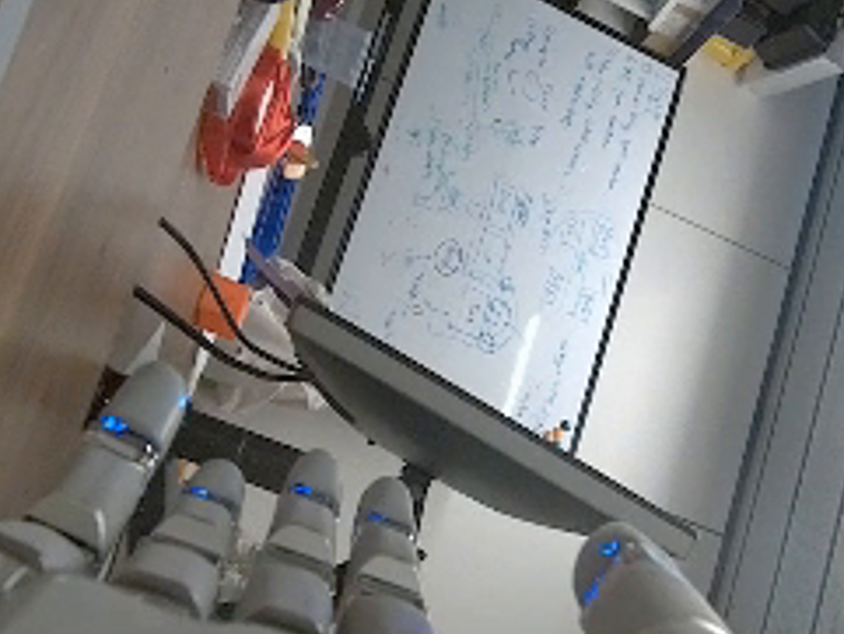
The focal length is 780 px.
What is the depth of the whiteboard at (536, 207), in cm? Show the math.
True size ≈ 75.9 cm
Edges: (376, 154), (632, 240)
Apparent size = √((632 - 376)² + (240 - 154)²) = 270 px
Depth = focal length · true size / apparent size = 780 · 75.9 / 270 = 219.3 cm
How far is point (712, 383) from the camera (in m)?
2.55
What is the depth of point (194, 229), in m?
0.79
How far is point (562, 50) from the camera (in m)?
2.26
